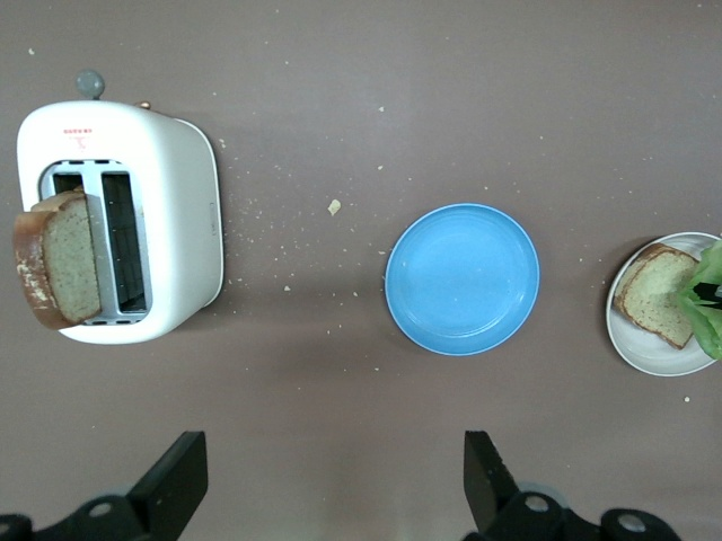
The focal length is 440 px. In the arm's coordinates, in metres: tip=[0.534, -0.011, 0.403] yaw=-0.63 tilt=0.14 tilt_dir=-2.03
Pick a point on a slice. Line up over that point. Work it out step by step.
Slice: pixel (51, 239)
Spot straight below the gripper: (348, 251)
Offset right in the image ≈ -0.225 m
Offset up in the image ≈ 0.054 m
Image right, in the arm's axes = (cos(yaw), sin(yaw)) = (cos(-0.63), sin(-0.63)) = (0.808, -0.589)
Image up, in the arm's axes = (-sin(yaw), cos(yaw)) = (0.589, 0.808)
Move = offset right * image right + offset up * image up = -0.225 * (0.808, -0.589) + 0.054 * (0.589, 0.808) = (-0.150, 0.176) m
Goal = tip + move = (0.534, -0.011) + (-0.150, 0.176) = (0.384, 0.165) m
Length of the move = sqrt((-0.150)^2 + 0.176^2) = 0.231 m
Lined up to begin with (within 0.02 m)? 0.231 >= 0.02, so no
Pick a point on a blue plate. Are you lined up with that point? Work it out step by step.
Blue plate: pixel (463, 271)
Spot straight below the gripper: (348, 251)
Offset right in the image ≈ 0.150 m
Offset up in the image ≈ -0.029 m
Image right, in the arm's axes = (cos(yaw), sin(yaw)) = (cos(-0.63), sin(-0.63)) = (0.808, -0.589)
Image up, in the arm's axes = (-sin(yaw), cos(yaw)) = (0.589, 0.808)
Move = offset right * image right + offset up * image up = 0.150 * (0.808, -0.589) + (-0.029) * (0.589, 0.808) = (0.104, -0.112) m
Goal = tip + move = (0.534, -0.011) + (0.104, -0.112) = (0.638, -0.123) m
Length of the move = sqrt(0.104^2 + (-0.112)^2) = 0.153 m
Lined up (within 0.02 m)? 0.153 >= 0.02, so no
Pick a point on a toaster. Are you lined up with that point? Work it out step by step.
Toaster: pixel (141, 163)
Spot straight below the gripper: (348, 251)
Offset right in the image ≈ -0.177 m
Offset up in the image ≈ 0.111 m
Image right, in the arm's axes = (cos(yaw), sin(yaw)) = (cos(-0.63), sin(-0.63)) = (0.808, -0.589)
Image up, in the arm's axes = (-sin(yaw), cos(yaw)) = (0.589, 0.808)
Move = offset right * image right + offset up * image up = -0.177 * (0.808, -0.589) + 0.111 * (0.589, 0.808) = (-0.078, 0.194) m
Goal = tip + move = (0.534, -0.011) + (-0.078, 0.194) = (0.456, 0.183) m
Length of the move = sqrt((-0.078)^2 + 0.194^2) = 0.209 m
Lined up (within 0.02 m)? 0.209 >= 0.02, so no
